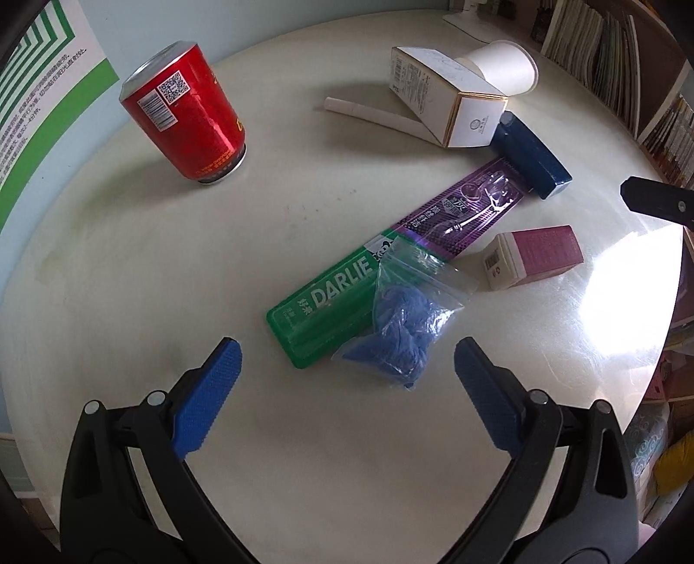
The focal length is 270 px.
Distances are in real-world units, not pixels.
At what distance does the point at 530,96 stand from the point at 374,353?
1.182ft

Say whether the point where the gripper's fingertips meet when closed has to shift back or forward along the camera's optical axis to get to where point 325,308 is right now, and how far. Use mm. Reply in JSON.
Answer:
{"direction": "forward", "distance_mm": 20}

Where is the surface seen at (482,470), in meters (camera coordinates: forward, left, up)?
(0.115, -0.082, -0.122)

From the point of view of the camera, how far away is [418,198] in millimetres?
177

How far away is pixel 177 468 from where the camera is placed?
3.9 cm

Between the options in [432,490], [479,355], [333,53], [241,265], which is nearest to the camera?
[479,355]

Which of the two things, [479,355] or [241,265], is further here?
[241,265]

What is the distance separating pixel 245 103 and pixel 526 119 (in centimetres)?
30.8

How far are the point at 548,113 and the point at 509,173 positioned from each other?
0.559ft

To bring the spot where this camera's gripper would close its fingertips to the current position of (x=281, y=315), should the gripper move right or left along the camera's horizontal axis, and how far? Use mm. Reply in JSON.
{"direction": "left", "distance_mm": 38}

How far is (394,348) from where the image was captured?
0.12 meters

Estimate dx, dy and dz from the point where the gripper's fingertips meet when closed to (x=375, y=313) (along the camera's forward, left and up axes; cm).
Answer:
(0.1, -1.4, 1.4)

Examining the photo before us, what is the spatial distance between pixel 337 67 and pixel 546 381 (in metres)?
0.36

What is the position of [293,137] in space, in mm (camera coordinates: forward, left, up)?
(205, 47, 114)

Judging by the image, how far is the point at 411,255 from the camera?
142 millimetres

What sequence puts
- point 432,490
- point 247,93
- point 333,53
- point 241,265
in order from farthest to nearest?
point 333,53
point 247,93
point 241,265
point 432,490

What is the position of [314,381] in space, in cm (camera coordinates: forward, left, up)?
(14.1, 1.9, -6.2)

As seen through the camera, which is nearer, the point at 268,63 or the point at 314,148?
the point at 314,148

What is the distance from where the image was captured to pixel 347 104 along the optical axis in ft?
0.67

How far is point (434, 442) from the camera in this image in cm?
12.5

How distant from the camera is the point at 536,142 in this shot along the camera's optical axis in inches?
6.63

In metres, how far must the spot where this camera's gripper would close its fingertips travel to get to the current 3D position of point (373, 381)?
0.03

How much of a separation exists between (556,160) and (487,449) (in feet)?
0.75

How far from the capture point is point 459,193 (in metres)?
0.17

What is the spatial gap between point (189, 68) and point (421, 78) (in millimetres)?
163

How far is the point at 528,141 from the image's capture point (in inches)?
6.57

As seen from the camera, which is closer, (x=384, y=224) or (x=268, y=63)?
(x=384, y=224)
